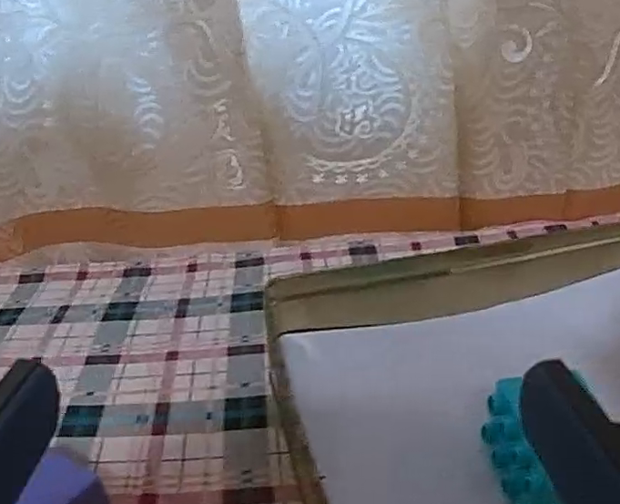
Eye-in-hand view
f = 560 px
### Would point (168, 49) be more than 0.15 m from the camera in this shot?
yes

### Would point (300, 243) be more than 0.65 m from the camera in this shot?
no

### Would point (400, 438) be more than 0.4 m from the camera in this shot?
no

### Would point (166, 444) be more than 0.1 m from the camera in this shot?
yes

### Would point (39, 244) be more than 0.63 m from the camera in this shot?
no

